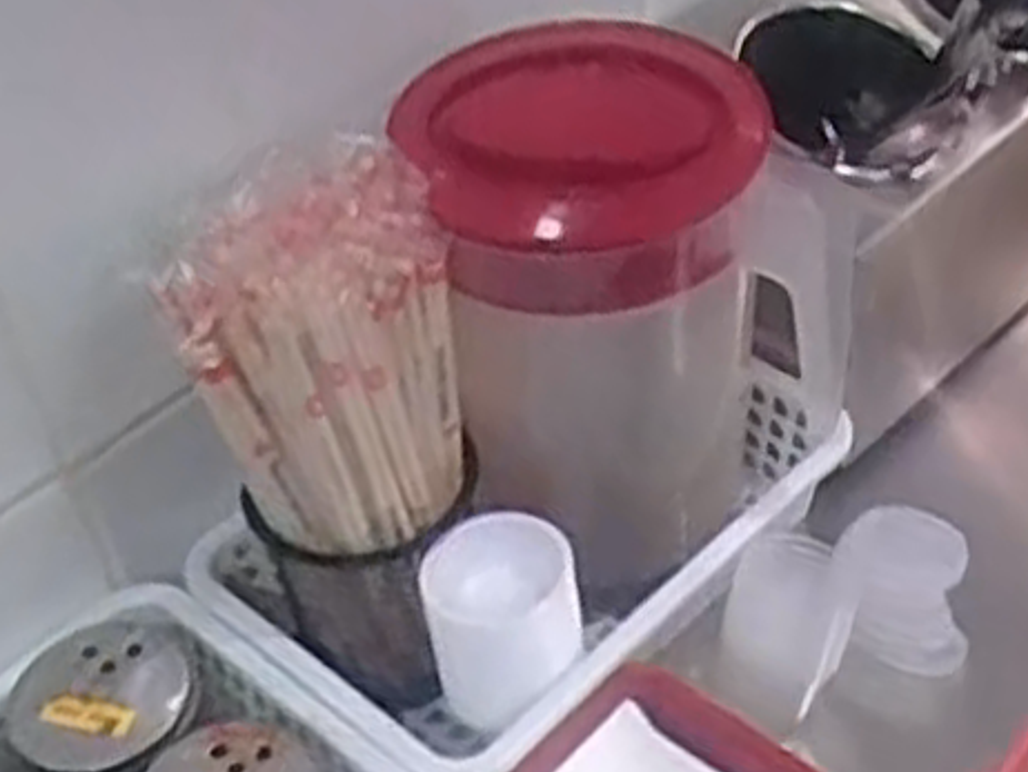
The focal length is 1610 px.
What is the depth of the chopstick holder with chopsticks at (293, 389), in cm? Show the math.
Opposite edges: (231, 187), (439, 690)
Real size ≈ 20.1 cm
Size in the image = √((439 − 231)² + (690 − 187)²) = 544 px
Distance from the camera = focal length × real size ÷ size in the image = 1610 × 20.1 ÷ 544 = 59.5 cm
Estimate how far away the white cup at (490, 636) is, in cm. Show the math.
Opposite edges: (500, 511), (500, 733)
Real size ≈ 8.6 cm
Size in the image = 733 − 511 = 222 px
Distance from the camera = focal length × real size ÷ size in the image = 1610 × 8.6 ÷ 222 = 62.4 cm
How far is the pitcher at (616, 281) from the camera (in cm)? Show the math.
Opposite edges: (493, 34), (635, 603)
Real size ≈ 23.8 cm
Size in the image = √((635 − 493)² + (603 − 34)²) = 586 px
Distance from the camera = focal length × real size ÷ size in the image = 1610 × 23.8 ÷ 586 = 65.4 cm
